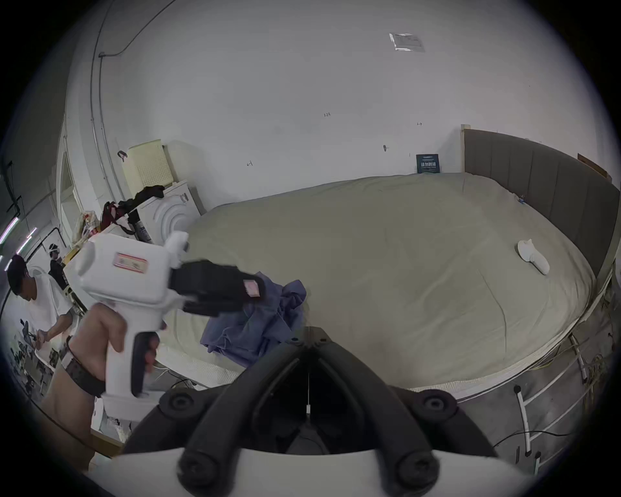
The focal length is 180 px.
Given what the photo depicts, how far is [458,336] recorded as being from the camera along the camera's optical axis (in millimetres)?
233

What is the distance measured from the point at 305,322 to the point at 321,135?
118.5 cm

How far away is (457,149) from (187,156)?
7.313 ft

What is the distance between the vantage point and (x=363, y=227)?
1.965ft

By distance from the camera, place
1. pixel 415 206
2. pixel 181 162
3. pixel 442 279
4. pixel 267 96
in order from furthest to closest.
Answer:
pixel 181 162, pixel 267 96, pixel 415 206, pixel 442 279

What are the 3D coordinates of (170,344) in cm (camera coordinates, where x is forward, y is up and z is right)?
(37.8, -27.4, -40.1)

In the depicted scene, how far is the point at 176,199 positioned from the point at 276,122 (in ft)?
3.210

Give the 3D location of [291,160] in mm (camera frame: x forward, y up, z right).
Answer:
(1228, 635, -136)

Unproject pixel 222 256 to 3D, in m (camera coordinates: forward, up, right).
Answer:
(0.659, -0.031, -0.344)

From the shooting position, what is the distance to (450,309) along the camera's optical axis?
0.281 m

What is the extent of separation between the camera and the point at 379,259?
17.90 inches

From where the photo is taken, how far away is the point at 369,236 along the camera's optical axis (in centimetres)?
55.0

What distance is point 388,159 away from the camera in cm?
110.7

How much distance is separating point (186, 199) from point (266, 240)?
1.156 m

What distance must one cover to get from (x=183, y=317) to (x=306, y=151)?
1206 mm

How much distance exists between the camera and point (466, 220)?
47.5 centimetres

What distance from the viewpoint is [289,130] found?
3.619ft

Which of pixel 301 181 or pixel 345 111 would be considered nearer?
pixel 345 111

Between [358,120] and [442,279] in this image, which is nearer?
[442,279]

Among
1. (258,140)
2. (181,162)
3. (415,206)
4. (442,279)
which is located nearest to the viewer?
(442,279)

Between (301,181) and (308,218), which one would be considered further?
(301,181)

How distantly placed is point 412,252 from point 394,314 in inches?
7.99

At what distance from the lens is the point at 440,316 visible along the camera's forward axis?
27.8cm
